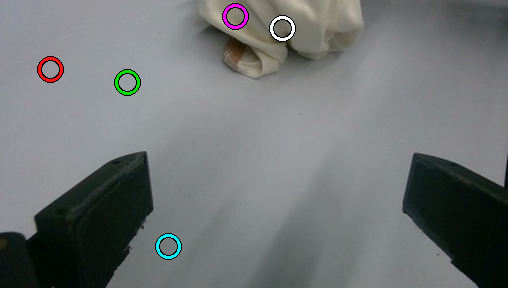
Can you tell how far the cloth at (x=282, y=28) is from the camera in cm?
16.1 centimetres
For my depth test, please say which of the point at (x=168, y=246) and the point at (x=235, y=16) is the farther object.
the point at (x=235, y=16)
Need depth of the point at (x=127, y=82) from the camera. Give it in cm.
17.4 centimetres
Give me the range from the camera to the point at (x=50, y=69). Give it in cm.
17.3 centimetres
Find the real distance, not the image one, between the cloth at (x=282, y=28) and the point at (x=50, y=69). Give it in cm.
15.6 centimetres
